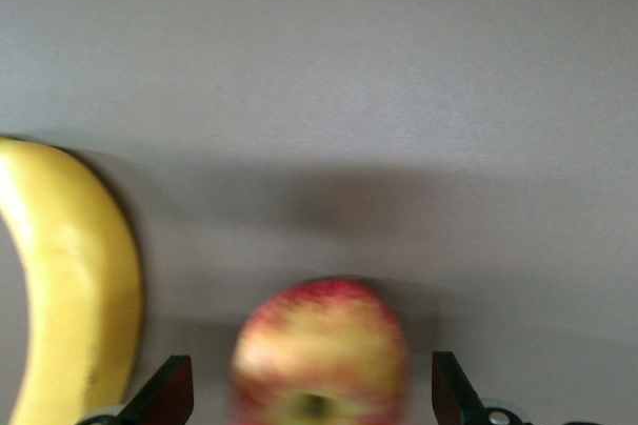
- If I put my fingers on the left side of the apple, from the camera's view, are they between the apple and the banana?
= yes
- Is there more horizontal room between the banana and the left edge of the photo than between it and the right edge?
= no
